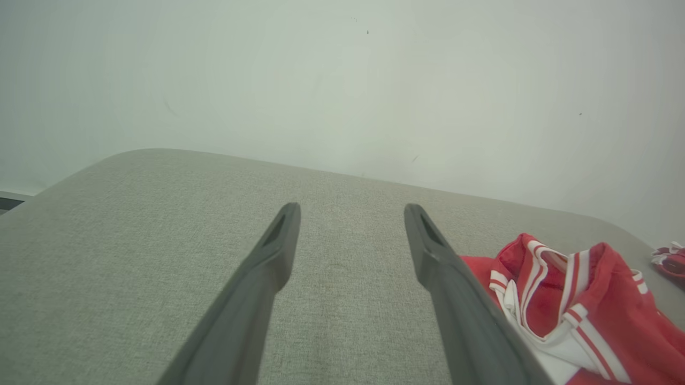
Query: depth of the grey cushion located at (133, 240)
I need it in centimeters. Tell me briefly.
Result: About 24.3 centimetres from the camera.
Query: What depth does the camera see pixel (402, 184) at? I need it in centimeters. Tell me briefly.
Result: I'd estimate 48.1 centimetres.
Query: Camera-wise, pixel (173, 344) or pixel (223, 85), which is closer? Tell me briefly.
Result: Pixel (173, 344) is closest.
Query: quick check: pixel (89, 101) or pixel (472, 324) closer to cam? Tell me briefly.
Result: Pixel (472, 324), I think.
Query: How far is pixel (301, 145) from where the picture was taken? I need it in centimeters. Tell me briefly.
Result: The camera is 63.1 centimetres from pixel (301, 145).
